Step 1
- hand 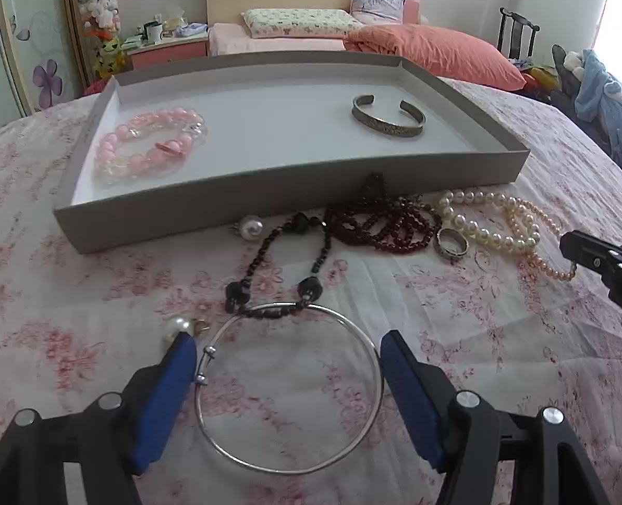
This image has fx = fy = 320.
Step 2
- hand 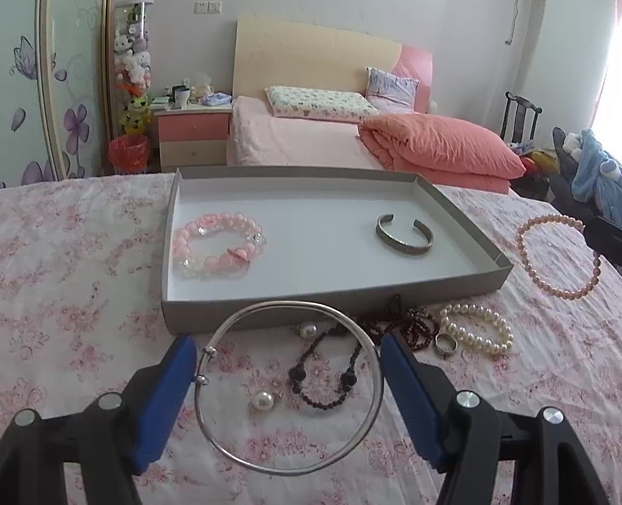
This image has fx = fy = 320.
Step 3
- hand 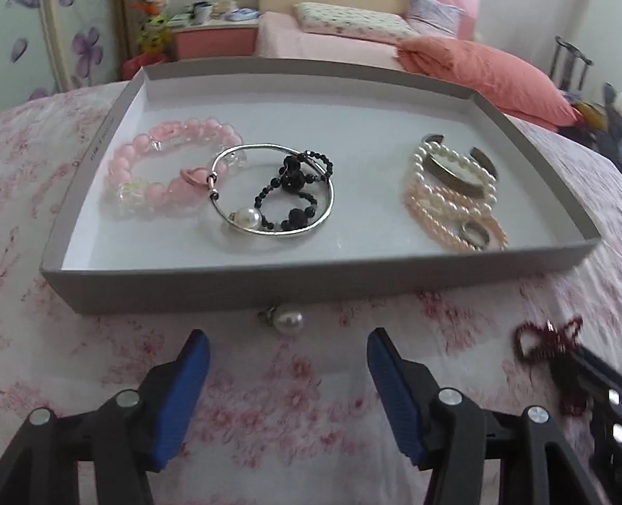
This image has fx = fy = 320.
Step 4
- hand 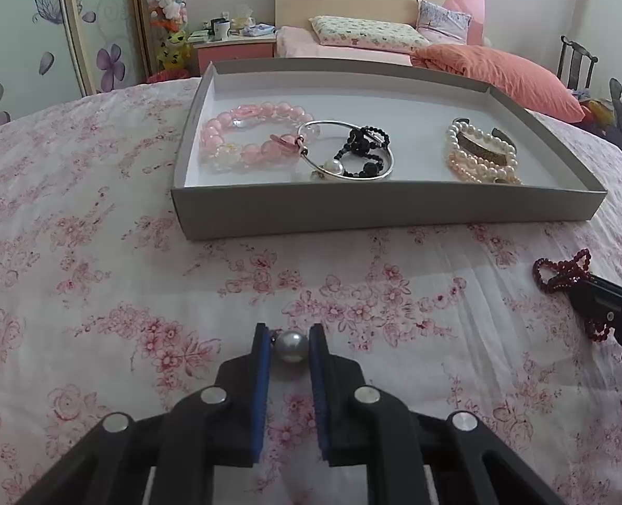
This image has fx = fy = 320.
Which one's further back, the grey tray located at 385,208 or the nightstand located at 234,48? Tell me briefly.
The nightstand is the farther one.

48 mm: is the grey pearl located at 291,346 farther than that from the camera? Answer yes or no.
Yes.

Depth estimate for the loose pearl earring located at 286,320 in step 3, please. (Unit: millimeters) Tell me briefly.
125 mm or so.

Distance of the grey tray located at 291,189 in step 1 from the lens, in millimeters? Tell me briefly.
About 160 mm from the camera.

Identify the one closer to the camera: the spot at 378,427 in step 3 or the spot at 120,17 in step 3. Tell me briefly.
The spot at 378,427 in step 3 is the nearer one.

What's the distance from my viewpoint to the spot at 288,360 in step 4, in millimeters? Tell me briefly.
It's 118 mm away.

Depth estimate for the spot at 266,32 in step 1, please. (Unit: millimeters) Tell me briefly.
It's about 1370 mm away.

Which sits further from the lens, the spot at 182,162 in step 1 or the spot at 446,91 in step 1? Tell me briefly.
Looks like the spot at 446,91 in step 1.

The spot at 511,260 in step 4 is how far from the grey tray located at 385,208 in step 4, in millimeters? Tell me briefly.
That's roughly 88 mm.

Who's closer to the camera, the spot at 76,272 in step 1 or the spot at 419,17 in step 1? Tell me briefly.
The spot at 76,272 in step 1, by the look of it.

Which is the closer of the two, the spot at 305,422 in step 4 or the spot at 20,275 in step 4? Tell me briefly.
The closer one is the spot at 305,422 in step 4.

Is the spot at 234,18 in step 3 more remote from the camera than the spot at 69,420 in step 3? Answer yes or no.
Yes.

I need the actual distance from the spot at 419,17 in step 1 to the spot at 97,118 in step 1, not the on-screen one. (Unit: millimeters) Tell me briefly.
Approximately 2538 mm.

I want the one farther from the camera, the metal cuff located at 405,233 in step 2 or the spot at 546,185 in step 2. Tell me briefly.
My answer is the spot at 546,185 in step 2.

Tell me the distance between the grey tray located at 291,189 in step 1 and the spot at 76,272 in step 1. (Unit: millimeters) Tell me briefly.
Approximately 124 mm.

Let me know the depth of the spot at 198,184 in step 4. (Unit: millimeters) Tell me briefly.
The spot at 198,184 in step 4 sits about 183 mm away.

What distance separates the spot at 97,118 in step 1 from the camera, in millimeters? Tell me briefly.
Depth: 191 mm.

